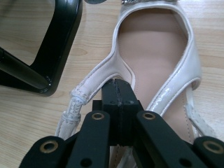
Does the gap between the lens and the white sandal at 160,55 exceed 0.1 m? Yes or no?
yes
